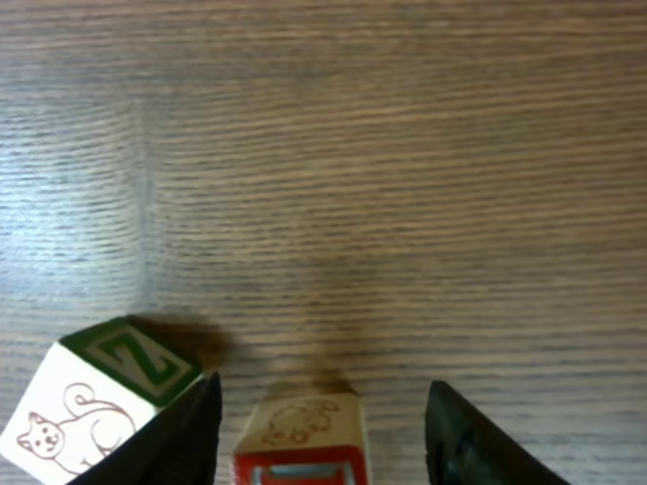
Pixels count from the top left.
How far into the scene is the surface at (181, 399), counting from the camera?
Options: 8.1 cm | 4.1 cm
8.1 cm
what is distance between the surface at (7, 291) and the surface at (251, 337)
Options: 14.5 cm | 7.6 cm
7.6 cm
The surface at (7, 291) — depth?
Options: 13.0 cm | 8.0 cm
13.0 cm
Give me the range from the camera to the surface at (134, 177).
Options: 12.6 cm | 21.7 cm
12.6 cm
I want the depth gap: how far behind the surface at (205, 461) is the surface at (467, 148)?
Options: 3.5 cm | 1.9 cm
3.5 cm
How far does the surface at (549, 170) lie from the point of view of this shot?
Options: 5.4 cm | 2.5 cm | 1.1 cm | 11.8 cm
11.8 cm
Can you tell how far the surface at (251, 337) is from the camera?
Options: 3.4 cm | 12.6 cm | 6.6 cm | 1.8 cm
12.6 cm
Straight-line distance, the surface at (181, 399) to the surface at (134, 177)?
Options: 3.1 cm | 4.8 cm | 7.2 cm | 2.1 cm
7.2 cm
